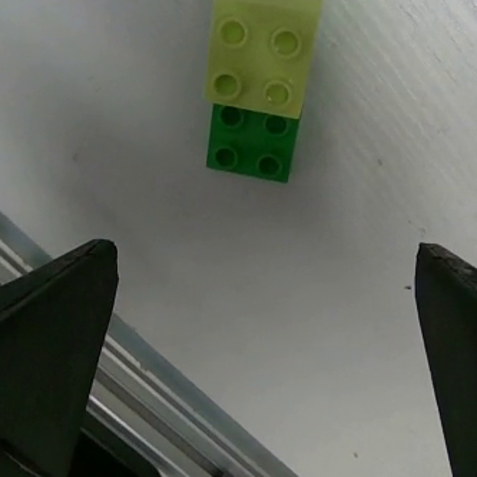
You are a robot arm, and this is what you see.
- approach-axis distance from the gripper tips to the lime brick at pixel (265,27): 6.2 centimeters
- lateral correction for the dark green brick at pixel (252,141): Left 0.6 centimeters
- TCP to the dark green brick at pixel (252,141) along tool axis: 6.0 centimeters
